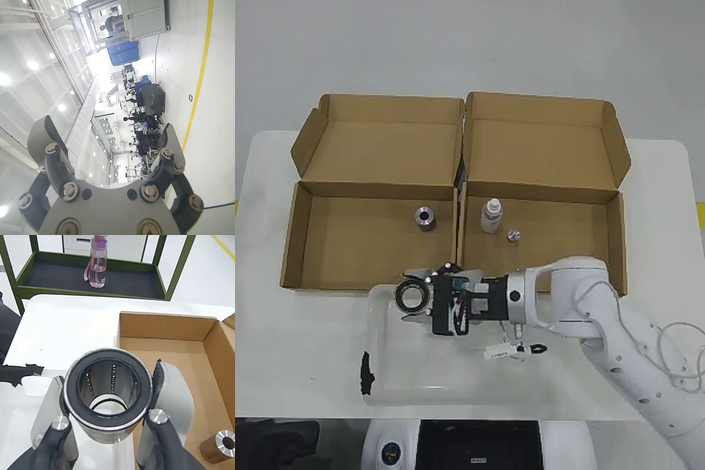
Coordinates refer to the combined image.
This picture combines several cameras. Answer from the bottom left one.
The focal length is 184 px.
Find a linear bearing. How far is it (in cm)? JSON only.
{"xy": [106, 427], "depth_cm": 9.9}
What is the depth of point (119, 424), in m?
0.099
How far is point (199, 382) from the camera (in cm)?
36.9
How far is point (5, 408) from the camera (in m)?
0.308
